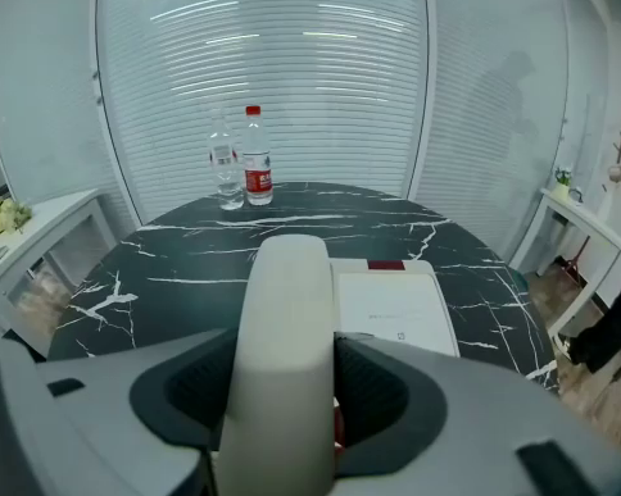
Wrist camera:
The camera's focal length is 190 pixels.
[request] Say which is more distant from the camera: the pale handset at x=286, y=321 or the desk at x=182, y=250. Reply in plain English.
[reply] the desk
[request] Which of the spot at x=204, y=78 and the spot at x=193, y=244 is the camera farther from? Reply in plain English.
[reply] It would be the spot at x=204, y=78.
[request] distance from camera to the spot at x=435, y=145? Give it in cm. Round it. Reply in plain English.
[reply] The depth is 58cm.
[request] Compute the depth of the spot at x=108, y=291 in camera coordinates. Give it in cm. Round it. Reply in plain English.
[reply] 20cm or so.
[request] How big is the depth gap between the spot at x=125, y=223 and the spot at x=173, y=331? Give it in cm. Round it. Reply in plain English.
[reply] About 43cm.
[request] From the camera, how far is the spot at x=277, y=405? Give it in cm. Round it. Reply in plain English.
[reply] Depth: 8cm.
